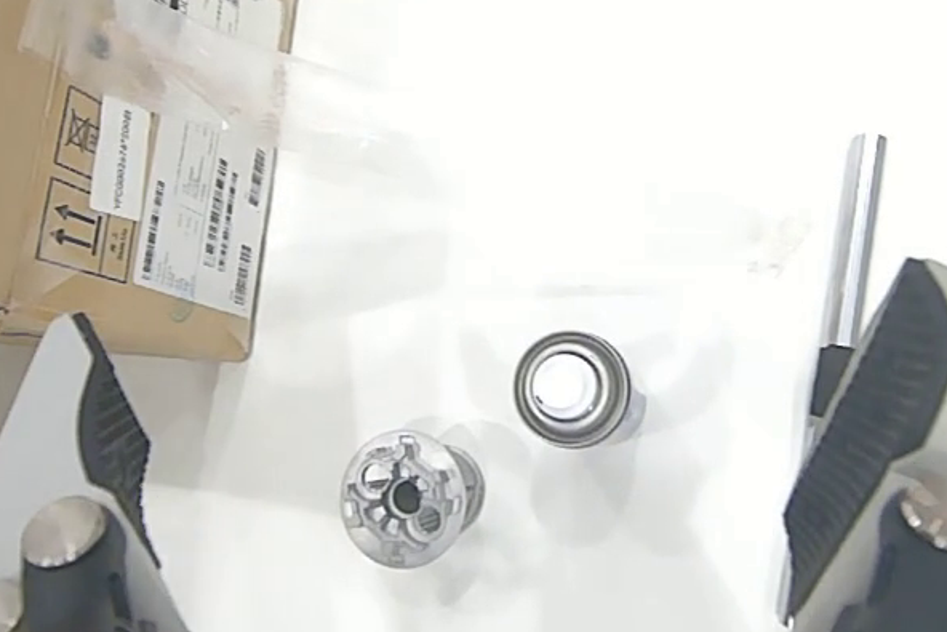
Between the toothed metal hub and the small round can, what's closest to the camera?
small round can

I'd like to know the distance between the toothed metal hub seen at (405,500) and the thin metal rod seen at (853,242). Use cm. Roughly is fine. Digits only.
23

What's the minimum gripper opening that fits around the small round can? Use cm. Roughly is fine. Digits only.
4

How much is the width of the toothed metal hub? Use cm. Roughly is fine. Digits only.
6

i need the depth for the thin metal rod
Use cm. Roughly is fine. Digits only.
36

